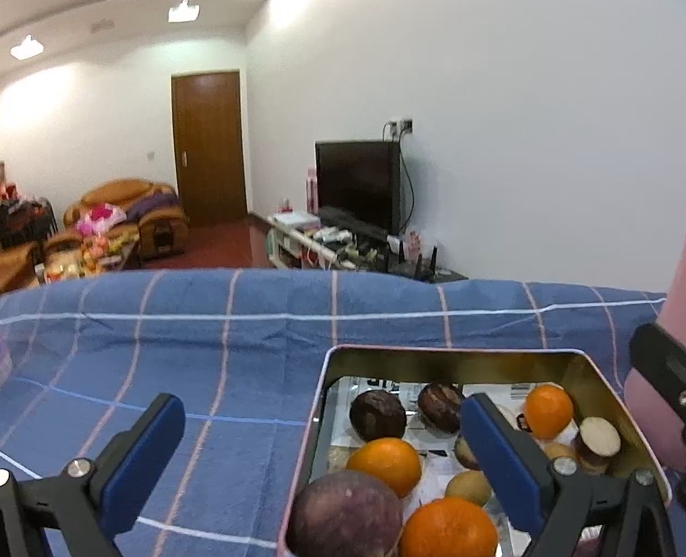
Depth of the spot at pixel 396,20 from the viewer? Answer: 131 centimetres
What distance is the spot at pixel 458,99 from the camera at? Answer: 117 centimetres
Need the closer of the spot at pixel 117,215 and the spot at pixel 98,413 to the camera. Answer: the spot at pixel 98,413
Camera distance of the spot at pixel 389,208? Answer: 150 centimetres
